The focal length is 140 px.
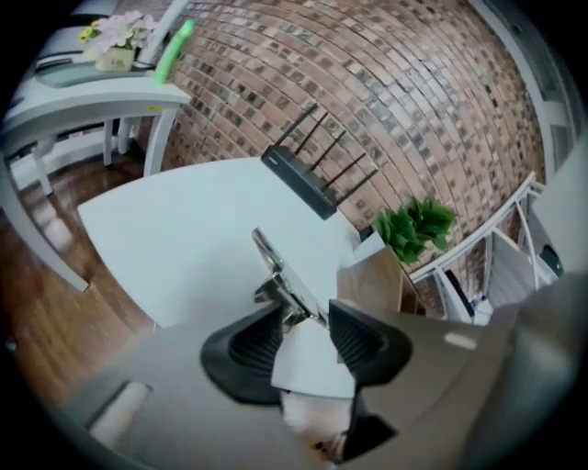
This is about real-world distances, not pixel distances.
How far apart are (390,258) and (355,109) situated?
534 mm

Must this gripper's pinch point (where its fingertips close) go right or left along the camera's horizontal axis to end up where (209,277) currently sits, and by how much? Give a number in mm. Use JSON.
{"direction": "left", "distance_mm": 85}

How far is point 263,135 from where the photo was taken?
0.49m

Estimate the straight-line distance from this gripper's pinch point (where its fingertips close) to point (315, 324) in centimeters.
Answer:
7.5

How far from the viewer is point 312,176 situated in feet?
1.33

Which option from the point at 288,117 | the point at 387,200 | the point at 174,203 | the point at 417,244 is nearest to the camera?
the point at 174,203

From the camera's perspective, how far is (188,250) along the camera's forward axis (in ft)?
0.34

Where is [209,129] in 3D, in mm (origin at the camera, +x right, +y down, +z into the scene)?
(-420, -499, 502)

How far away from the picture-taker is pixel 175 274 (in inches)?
3.42

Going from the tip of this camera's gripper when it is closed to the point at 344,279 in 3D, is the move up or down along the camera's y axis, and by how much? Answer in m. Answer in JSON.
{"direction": "down", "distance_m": 0.031}

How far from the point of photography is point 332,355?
0.454ft

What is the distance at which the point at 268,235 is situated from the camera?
0.19m

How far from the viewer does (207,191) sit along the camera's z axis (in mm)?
154

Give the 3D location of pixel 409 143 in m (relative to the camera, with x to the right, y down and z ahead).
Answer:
(0.430, -0.351, 0.392)

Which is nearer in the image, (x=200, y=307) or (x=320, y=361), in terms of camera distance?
(x=200, y=307)

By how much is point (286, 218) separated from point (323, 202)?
0.14 metres

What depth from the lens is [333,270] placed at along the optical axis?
0.885 ft

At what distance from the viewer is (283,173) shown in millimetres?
324

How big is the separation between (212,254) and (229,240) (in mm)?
27

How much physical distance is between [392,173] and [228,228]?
60.8 centimetres

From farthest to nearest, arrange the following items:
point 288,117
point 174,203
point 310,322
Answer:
point 288,117, point 310,322, point 174,203

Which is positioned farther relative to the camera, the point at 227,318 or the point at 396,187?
the point at 396,187

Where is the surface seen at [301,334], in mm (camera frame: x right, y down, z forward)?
(4, 112, 133)

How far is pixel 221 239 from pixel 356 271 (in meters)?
0.22

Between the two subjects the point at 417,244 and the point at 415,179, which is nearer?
the point at 417,244

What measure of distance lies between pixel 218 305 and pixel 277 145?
387 mm

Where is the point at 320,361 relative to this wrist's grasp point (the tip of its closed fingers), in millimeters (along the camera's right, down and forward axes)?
(17, 93, 15)
